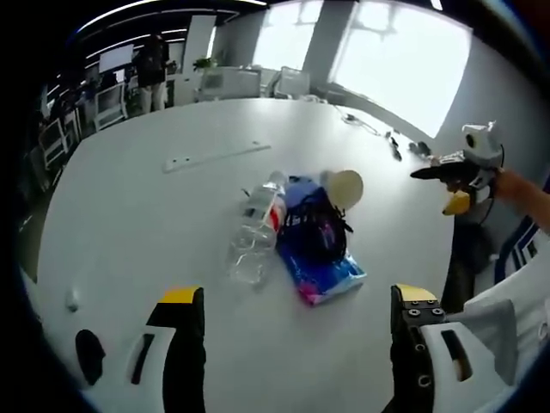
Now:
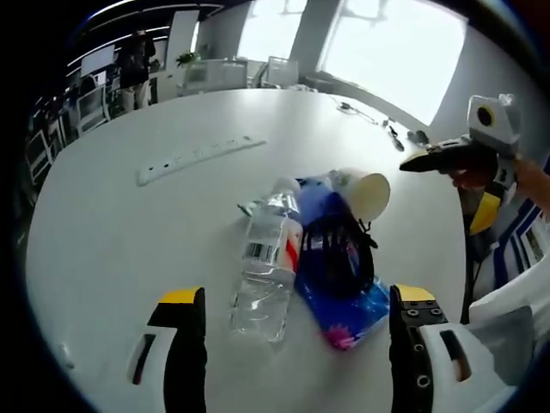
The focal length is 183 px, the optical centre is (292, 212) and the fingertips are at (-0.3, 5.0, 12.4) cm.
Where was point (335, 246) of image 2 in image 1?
[311, 223]
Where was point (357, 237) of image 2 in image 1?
[334, 222]
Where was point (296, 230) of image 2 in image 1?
[280, 204]
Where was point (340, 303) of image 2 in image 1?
[313, 267]
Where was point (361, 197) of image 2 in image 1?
[336, 189]
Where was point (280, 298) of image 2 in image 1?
[262, 253]
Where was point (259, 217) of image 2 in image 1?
[254, 193]
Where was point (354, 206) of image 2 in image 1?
[331, 196]
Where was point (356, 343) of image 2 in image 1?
[322, 299]
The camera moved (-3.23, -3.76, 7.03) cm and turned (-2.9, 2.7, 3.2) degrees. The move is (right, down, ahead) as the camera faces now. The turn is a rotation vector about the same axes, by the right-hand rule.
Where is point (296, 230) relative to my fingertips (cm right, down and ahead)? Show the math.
Match in image 1: (280, 204)
Lens distortion: small
Corrected for the turn = (280, 204) rotated by (2.9, -2.7, -3.2) degrees = (271, 196)
Parallax in y = 196 - 230 = -34 px
Pixels from centre = 196 - 212 = -16 px
Depth = (focal length · move down - pixels from centre · move ahead) / parallax = (183 · (-3.76) - (-16) · 7.03) / (-34) = (-688.08 - (-112.48)) / (-34) = -575.6 / (-34) = 16.9 cm
Right of the camera = (x - centre x) · depth / focal length = (296 - 292) · 16.9 / 183 = 0.4 cm
Down from the camera = (y - centre y) · depth / focal length = (230 - 212) · 16.9 / 183 = 1.7 cm
Offset = (right, down, depth) - fingertips = (0.4, 1.7, 16.9) - (-0.3, 5.0, 12.4) = (0.7, -3.3, 4.5) cm
If I closed now, would that point be between the fingertips? no
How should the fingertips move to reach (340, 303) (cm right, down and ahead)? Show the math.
Match in image 1: (313, 267)
Lens distortion: too large to triangulate
Depth by eye ≈ 17.6 cm
Right of the camera ≈ 5.2 cm
Down from the camera ≈ 9.8 cm
Offset = (right, down, depth) - fingertips = (5.2, 9.8, 17.6) - (-0.3, 5.0, 12.4) = (5.5, 4.8, 5.2) cm
If I closed now, would that point be between the fingertips? no
